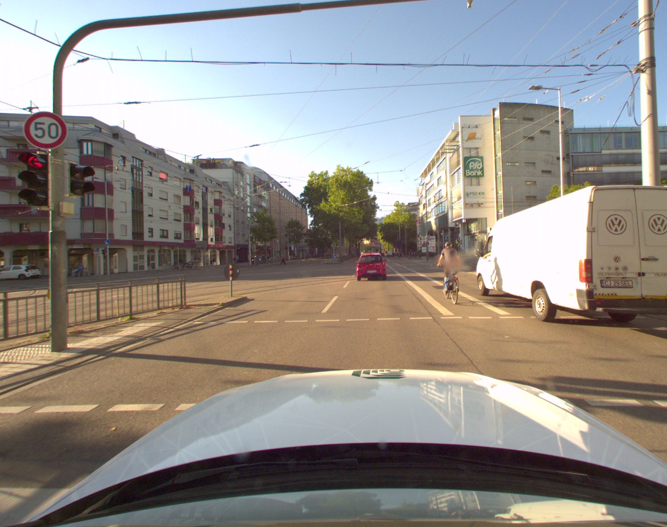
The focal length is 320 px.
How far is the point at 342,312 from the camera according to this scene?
7.90 m

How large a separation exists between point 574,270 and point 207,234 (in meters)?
63.9

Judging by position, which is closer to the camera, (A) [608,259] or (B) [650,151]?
(A) [608,259]

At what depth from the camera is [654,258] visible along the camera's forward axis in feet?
15.1

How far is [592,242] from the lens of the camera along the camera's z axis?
475 cm

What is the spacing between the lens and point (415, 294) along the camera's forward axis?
1052cm

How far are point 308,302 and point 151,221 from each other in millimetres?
44710

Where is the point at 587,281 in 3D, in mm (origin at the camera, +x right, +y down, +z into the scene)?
(4200, 309, 4830)

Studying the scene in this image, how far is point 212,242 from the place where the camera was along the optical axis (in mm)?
64512

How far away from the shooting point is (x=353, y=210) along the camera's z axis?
55.2m

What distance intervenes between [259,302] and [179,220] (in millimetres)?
49593

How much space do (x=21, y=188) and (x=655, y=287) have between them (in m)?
48.8

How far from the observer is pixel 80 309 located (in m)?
11.3

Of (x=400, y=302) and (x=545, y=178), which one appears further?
(x=545, y=178)

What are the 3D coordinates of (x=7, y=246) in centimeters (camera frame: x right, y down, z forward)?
(-3354, -188, 3827)

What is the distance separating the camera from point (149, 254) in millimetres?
51678

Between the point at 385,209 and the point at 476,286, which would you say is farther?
the point at 385,209

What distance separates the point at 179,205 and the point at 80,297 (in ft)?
140

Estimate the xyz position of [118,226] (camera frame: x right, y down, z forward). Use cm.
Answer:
(-2490, -443, 4135)

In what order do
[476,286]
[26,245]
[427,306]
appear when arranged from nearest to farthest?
[427,306], [476,286], [26,245]

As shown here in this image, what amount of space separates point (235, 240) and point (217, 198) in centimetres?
1181

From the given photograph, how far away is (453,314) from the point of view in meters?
6.94

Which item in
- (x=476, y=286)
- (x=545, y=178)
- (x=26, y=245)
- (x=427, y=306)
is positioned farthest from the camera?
(x=545, y=178)
